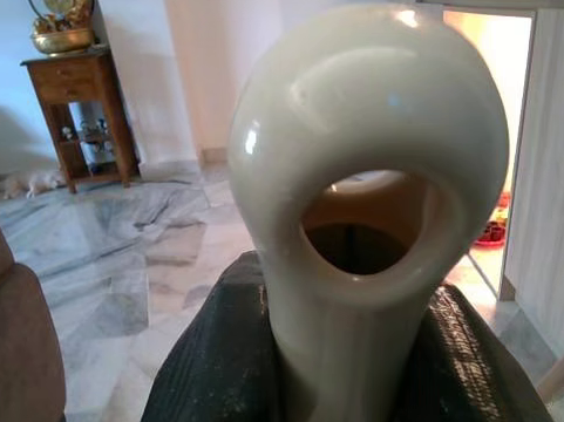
Checking: how far is the spot at (541, 178) from the spot at (56, 366), in centimetres? Reply in plain English. Answer: roughly 113.0 centimeters
The spot at (244, 297) from the spot at (332, 375), distance, in centimetres? Reply in plain English. Answer: roughly 1.7 centimeters
Which is nearest the camera out of the spot at (538, 276) and the spot at (244, 297)? Reply in plain English. Answer: That would be the spot at (244, 297).
Distance from camera to the spot at (56, 366): does it exceed 50 centimeters? Answer: Yes
depth from camera for the spot at (26, 395)
Use centimetres. Reply in plain English. Answer: The spot at (26, 395) sits about 87.2 centimeters away.
